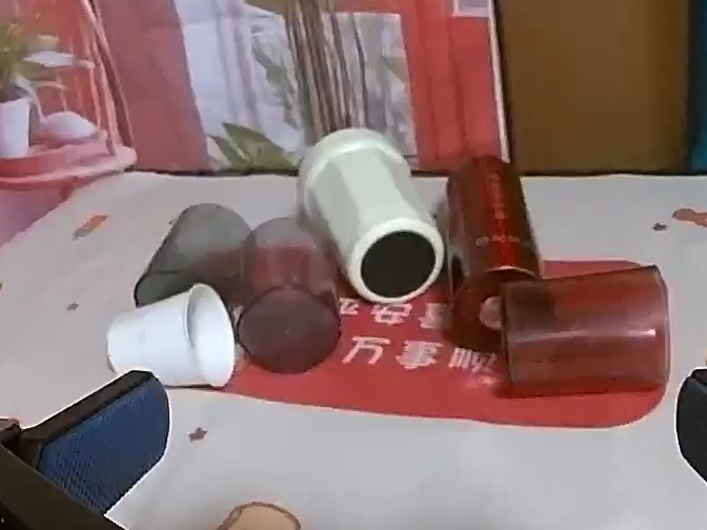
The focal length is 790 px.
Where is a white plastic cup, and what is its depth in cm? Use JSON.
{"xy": [356, 189], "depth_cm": 54.8}
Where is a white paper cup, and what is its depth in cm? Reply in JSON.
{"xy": [181, 337], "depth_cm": 44.9}
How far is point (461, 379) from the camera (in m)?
0.458
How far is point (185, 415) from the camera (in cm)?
45.0
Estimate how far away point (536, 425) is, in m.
0.412
